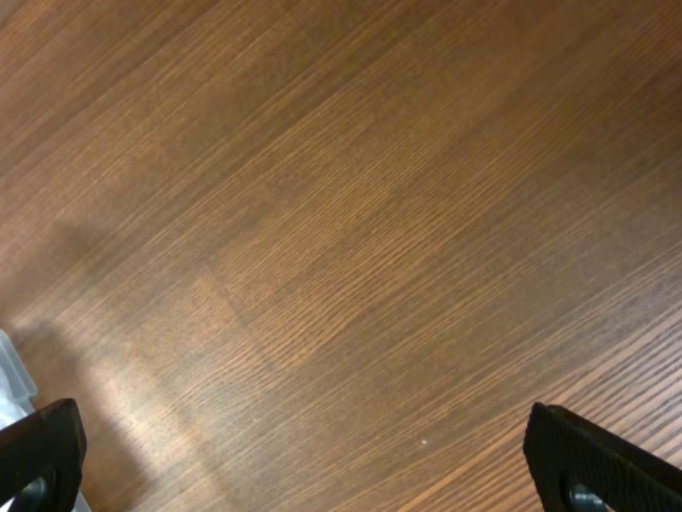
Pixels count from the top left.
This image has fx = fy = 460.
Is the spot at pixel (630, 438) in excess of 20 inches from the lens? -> no
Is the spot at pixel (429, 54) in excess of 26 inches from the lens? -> no
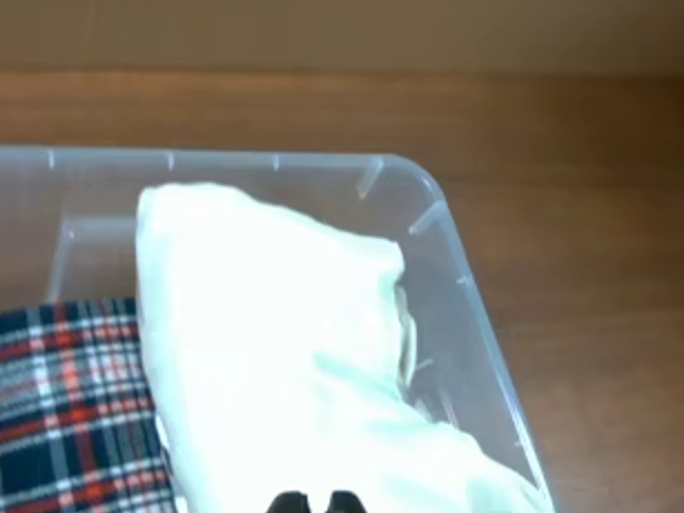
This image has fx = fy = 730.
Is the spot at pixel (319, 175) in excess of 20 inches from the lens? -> no
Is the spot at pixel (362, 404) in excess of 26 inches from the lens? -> no
